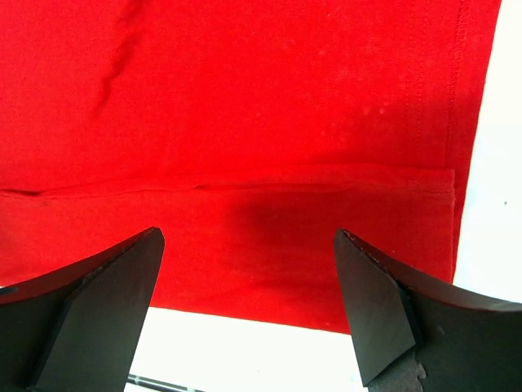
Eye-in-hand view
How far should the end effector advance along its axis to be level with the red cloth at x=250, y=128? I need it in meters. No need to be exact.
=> About 0.08 m
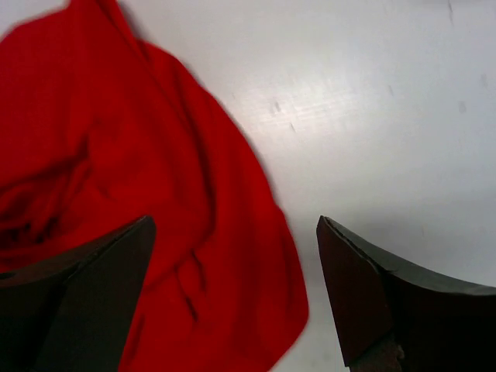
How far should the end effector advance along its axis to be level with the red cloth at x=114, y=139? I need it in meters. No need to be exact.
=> About 0.13 m
